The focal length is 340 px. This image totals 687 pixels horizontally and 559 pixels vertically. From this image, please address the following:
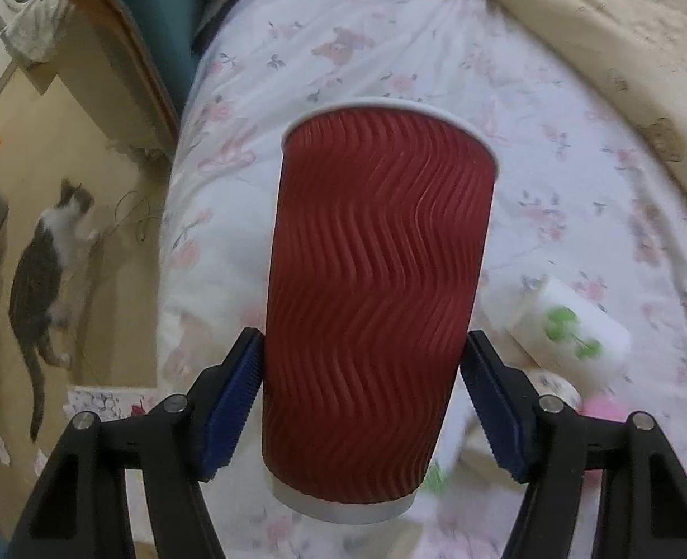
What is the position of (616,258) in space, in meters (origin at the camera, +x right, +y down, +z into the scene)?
(0.270, -0.014, 0.263)

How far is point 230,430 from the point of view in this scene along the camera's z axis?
8.3 cm

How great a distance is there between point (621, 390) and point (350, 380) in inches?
11.62

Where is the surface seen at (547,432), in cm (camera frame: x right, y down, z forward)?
(4.7, 3.8, 6.6)

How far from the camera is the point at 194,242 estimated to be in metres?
0.23

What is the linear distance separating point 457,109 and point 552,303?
0.672ft

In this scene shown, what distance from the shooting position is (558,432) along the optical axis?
0.204 feet

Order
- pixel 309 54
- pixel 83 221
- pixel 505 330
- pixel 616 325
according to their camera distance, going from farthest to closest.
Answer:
pixel 83 221, pixel 309 54, pixel 505 330, pixel 616 325

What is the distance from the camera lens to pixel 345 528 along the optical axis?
0.20m

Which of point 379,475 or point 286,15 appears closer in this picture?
point 379,475

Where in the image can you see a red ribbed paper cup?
(377,291)

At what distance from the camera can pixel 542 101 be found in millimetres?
303

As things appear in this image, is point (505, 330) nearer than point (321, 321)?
No

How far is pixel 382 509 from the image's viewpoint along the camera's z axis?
0.09 metres

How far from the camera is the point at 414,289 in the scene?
91 mm

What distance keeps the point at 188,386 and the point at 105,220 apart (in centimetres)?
83.3

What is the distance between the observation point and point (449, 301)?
0.10 m

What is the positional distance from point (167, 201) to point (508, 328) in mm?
292

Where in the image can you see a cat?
[47, 274]
